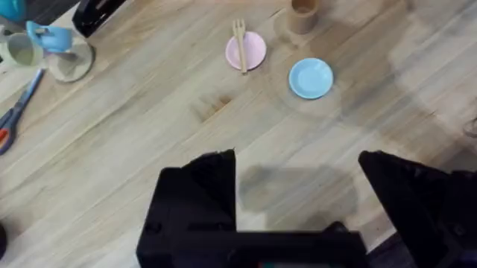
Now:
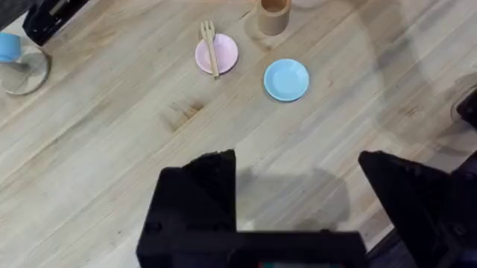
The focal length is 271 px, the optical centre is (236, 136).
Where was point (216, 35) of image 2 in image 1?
[246, 32]
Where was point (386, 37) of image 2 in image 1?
[413, 40]
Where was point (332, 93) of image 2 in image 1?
[355, 93]
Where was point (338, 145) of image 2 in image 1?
[357, 143]
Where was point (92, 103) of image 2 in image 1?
[130, 92]
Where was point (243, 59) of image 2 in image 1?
[270, 56]
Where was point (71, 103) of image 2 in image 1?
[112, 92]
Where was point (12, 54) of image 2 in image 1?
[63, 46]
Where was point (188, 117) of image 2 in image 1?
[216, 109]
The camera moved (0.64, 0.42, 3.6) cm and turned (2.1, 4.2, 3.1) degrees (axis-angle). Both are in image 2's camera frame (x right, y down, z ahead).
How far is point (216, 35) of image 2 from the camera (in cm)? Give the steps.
Match in image 1: (246, 32)
Lens distortion: small
With the camera's turn undone = (246, 32) rotated by (-2.1, -4.2, -3.1) degrees = (221, 43)
Shift in y = 43 - 35 = 8 px, too small to triangulate
Estimated depth ≈ 50.6 cm
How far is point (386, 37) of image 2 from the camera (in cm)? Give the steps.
Match in image 1: (413, 40)
Lens distortion: small
With the camera's turn undone = (413, 40) rotated by (-2.1, -4.2, -3.1) degrees = (379, 46)
Shift in y = 46 - 37 = 9 px, too small to triangulate
Estimated depth ≈ 49.0 cm
